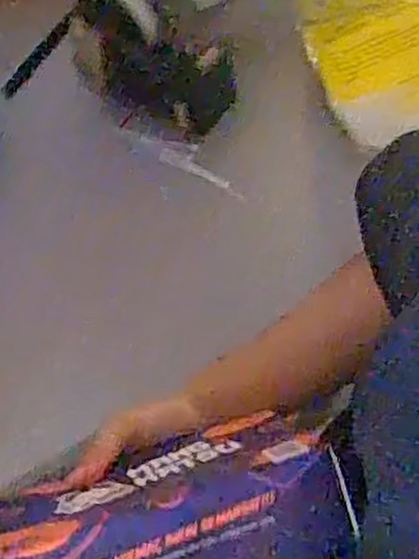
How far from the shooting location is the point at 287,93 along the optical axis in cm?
65.2

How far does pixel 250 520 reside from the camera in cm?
36.3

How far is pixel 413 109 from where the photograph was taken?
634 mm

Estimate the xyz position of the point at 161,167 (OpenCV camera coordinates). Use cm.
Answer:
(-4.5, -10.4, 65.2)

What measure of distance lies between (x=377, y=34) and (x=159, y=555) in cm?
52.9

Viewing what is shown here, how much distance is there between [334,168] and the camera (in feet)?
2.138

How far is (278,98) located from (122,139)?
0.495 ft

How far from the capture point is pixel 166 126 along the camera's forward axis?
0.651m

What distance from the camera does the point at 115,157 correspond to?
0.654m

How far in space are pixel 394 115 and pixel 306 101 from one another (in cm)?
8.1

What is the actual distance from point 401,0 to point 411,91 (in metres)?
0.145

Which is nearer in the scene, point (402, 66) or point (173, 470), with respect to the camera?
point (173, 470)

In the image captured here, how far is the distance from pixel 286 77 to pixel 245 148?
3.14 inches

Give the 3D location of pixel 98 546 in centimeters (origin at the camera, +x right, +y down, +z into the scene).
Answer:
(-5.1, 12.3, 34.7)

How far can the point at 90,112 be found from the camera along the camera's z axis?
65.5 centimetres

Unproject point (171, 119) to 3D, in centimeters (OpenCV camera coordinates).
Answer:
(-3.6, -14.8, 65.0)

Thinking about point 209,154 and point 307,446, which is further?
point 209,154

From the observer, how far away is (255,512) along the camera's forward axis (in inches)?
14.19

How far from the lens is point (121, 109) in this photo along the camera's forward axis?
65.4 cm

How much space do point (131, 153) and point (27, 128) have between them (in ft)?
0.318
